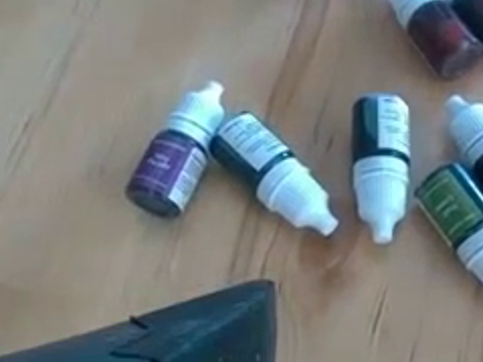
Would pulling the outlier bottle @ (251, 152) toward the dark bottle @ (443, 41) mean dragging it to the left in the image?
No
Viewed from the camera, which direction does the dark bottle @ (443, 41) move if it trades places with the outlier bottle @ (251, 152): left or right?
Left
